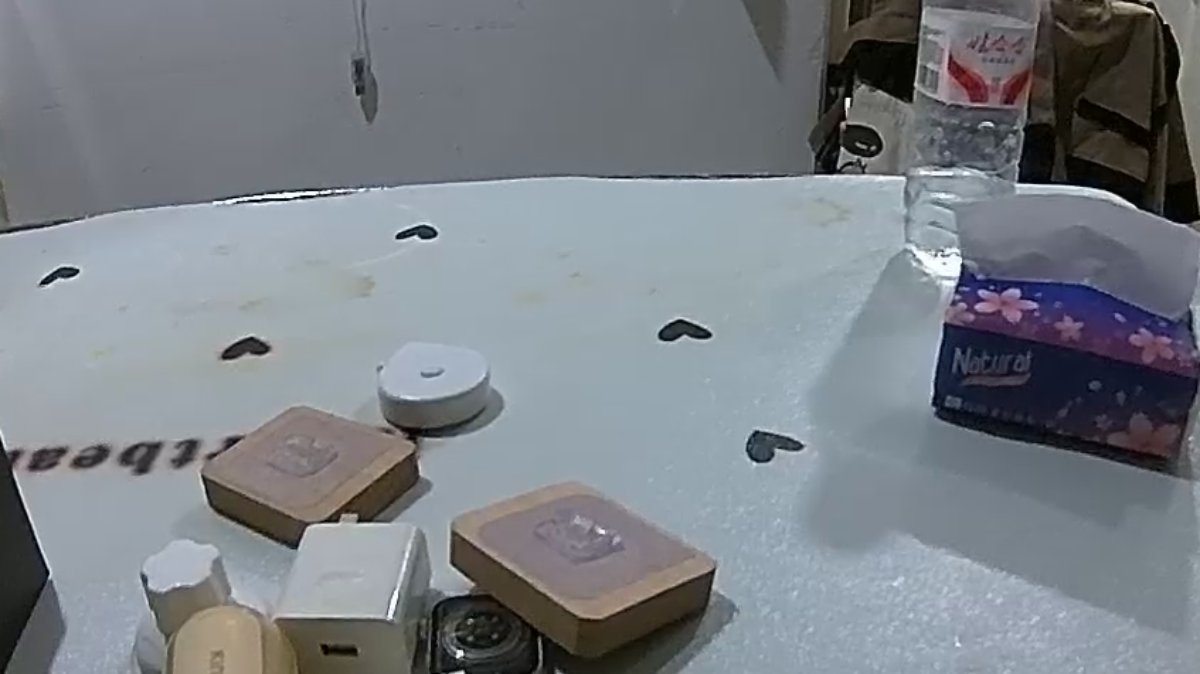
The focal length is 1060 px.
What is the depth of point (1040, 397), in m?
0.44
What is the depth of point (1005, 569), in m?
0.38
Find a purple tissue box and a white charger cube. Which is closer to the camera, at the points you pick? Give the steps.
Purple tissue box: pixel (1088, 364), depth ≈ 42.6 cm
White charger cube: pixel (349, 608), depth ≈ 30.4 cm
Depths: 30.4 < 42.6
Answer: white charger cube
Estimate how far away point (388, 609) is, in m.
0.30
